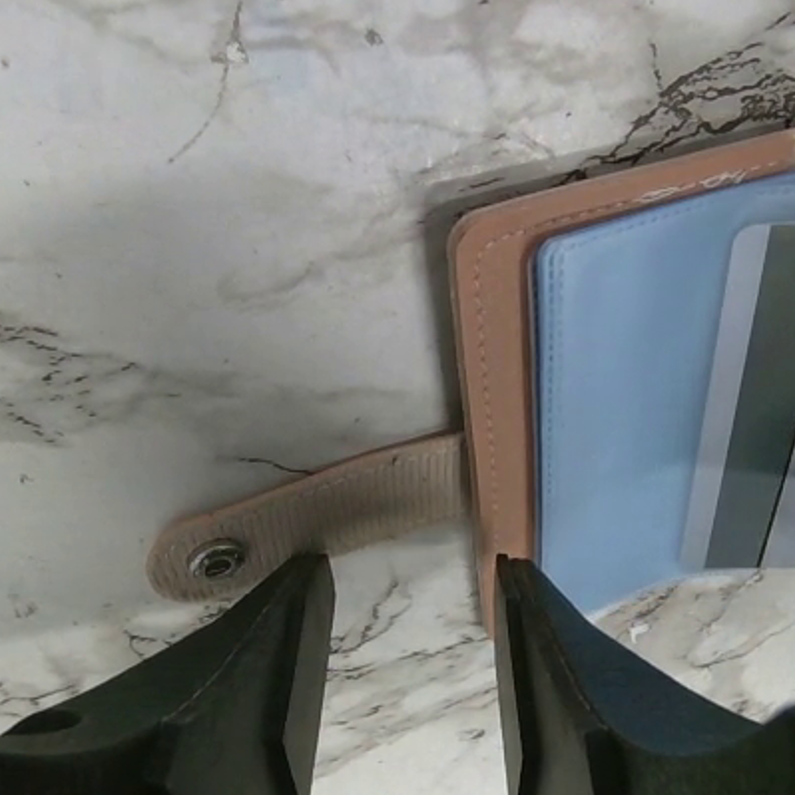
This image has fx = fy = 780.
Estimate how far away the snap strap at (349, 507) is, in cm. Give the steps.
Actual size ≈ 6.1 cm
Opposite edges: (147, 575), (465, 470)
Apparent size = sqrt((465 - 147)^2 + (575 - 470)^2) = 335 px
Distance from the camera = focal length * actual size / apparent size = 780 * 6.1 / 335 = 14.2 cm
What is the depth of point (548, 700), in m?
0.084
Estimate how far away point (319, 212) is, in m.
0.109
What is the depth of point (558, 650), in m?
0.096
